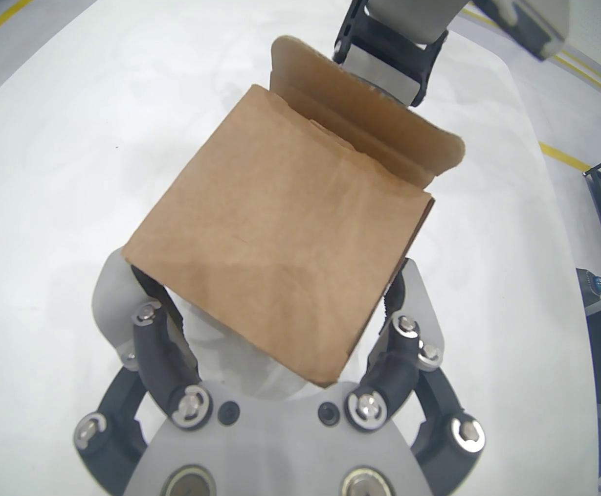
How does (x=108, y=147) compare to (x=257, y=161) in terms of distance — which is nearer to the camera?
(x=257, y=161)

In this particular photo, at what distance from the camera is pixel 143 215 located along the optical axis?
0.495 ft

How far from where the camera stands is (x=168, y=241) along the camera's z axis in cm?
7.9

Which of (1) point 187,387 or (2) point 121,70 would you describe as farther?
(2) point 121,70

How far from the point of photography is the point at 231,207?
8.8 cm

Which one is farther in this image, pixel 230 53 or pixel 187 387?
pixel 230 53

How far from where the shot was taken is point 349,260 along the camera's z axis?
0.091 metres

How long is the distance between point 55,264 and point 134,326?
0.108m

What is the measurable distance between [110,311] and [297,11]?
0.401 m

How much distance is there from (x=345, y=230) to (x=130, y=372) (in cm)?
9.3

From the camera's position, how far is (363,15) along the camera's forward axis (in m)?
0.104

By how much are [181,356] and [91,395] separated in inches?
3.62

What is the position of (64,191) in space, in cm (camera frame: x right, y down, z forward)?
(-16.2, -4.0, 14.2)

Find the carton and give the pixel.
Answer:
[276,240]

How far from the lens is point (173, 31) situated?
224 millimetres

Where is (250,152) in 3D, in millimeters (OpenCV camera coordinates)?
(-20, -39, 94)

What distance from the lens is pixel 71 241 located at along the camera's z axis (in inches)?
5.20

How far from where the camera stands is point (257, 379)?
0.441 feet
